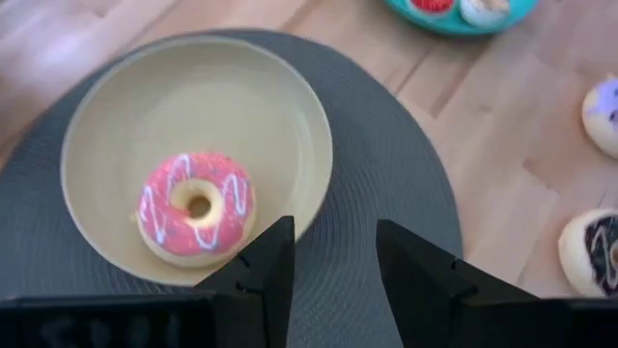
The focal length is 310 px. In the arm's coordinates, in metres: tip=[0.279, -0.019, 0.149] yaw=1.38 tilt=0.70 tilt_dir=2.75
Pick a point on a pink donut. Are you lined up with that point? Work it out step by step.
Pink donut: pixel (194, 241)
Where the gripper would land, going straight down: (294, 262)
Error right in the picture ~ -0.071 m
Error up in the picture ~ 0.011 m
Picture right, in the arm's axes = (cos(yaw), sin(yaw)) = (cos(1.38), sin(1.38)) = (0.190, 0.982)
Picture up, in the arm's axes = (-sin(yaw), cos(yaw)) = (-0.982, 0.190)
Move = error right * picture right + error up * picture up = -0.071 * (0.190, 0.982) + 0.011 * (-0.982, 0.190) = (-0.024, -0.068) m
Target = tip + move = (0.279, -0.019) + (-0.024, -0.068) = (0.255, -0.087) m
Distance to move = sqrt((-0.024)**2 + (-0.068)**2) = 0.072 m
Lined up (within 0.02 m)? 0.072 >= 0.02, so no
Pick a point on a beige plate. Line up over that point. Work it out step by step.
Beige plate: pixel (203, 95)
Where the gripper would land, going straight down: (294, 262)
Error right in the picture ~ -0.083 m
Error up in the picture ~ 0.139 m
Picture right, in the arm's axes = (cos(yaw), sin(yaw)) = (cos(1.38), sin(1.38)) = (0.190, 0.982)
Picture up, in the arm's axes = (-sin(yaw), cos(yaw)) = (-0.982, 0.190)
Move = error right * picture right + error up * picture up = -0.083 * (0.190, 0.982) + 0.139 * (-0.982, 0.190) = (-0.152, -0.055) m
Target = tip + move = (0.279, -0.019) + (-0.152, -0.055) = (0.127, -0.074) m
Distance to move = sqrt((-0.152)**2 + (-0.055)**2) = 0.162 m
Lined up to begin with (within 0.02 m)? 0.162 >= 0.02, so no
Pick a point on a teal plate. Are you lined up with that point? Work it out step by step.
Teal plate: pixel (451, 25)
Where the gripper would land, going straight down: (294, 262)
Error right in the picture ~ 0.152 m
Error up in the picture ~ 0.231 m
Picture right, in the arm's axes = (cos(yaw), sin(yaw)) = (cos(1.38), sin(1.38)) = (0.190, 0.982)
Picture up, in the arm's axes = (-sin(yaw), cos(yaw)) = (-0.982, 0.190)
Move = error right * picture right + error up * picture up = 0.152 * (0.190, 0.982) + 0.231 * (-0.982, 0.190) = (-0.198, 0.193) m
Target = tip + move = (0.279, -0.019) + (-0.198, 0.193) = (0.081, 0.174) m
Distance to move = sqrt((-0.198)**2 + 0.193**2) = 0.277 m
Lined up (within 0.02 m)? 0.277 >= 0.02, so no
